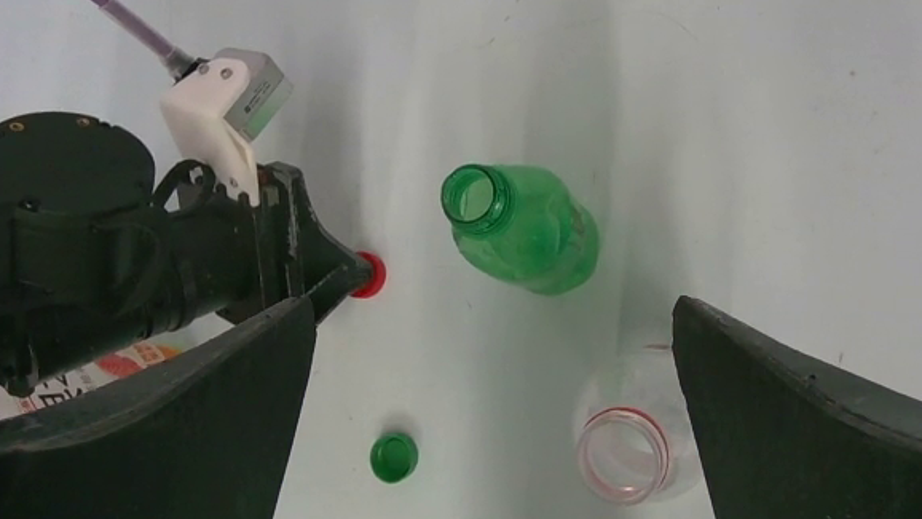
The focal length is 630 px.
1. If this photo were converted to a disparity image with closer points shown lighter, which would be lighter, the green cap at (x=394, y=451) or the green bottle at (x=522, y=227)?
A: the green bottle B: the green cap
A: the green bottle
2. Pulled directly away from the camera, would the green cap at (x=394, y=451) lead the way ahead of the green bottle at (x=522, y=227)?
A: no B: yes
B: yes
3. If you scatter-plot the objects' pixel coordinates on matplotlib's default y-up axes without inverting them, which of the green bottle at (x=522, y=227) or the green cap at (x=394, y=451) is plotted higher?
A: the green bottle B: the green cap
B: the green cap
